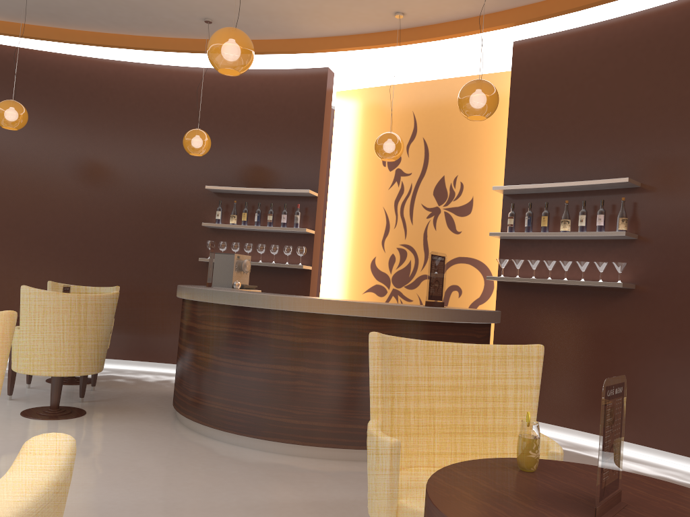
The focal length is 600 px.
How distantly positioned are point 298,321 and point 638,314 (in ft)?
9.49

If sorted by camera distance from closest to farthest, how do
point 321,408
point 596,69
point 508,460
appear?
point 508,460
point 321,408
point 596,69

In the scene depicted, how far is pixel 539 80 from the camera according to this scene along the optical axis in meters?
5.81

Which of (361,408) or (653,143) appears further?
(653,143)

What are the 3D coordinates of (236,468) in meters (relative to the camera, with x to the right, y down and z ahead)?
(-0.68, 1.32, 3.77)

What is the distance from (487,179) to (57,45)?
5450 millimetres

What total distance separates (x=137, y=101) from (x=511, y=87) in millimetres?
4504

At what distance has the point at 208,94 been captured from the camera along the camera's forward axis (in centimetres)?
745

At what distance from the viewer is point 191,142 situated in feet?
20.8

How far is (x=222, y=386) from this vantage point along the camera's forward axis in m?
4.35

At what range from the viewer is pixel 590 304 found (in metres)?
5.29

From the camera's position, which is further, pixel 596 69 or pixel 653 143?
pixel 596 69

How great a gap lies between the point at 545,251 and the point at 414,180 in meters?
2.16

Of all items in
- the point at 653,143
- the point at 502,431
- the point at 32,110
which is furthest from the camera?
the point at 32,110

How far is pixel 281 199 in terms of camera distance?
719 cm

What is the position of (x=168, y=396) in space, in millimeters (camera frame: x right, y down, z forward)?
(-1713, 1346, 5808)

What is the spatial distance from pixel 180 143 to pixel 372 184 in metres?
2.45

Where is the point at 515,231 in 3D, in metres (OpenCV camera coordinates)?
(1.67, -0.27, 5.83)

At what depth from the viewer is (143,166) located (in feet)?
24.4

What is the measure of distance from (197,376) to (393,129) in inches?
167

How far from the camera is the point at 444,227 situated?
7.04m

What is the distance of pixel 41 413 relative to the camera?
468cm

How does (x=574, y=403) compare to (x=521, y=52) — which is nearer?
(x=574, y=403)
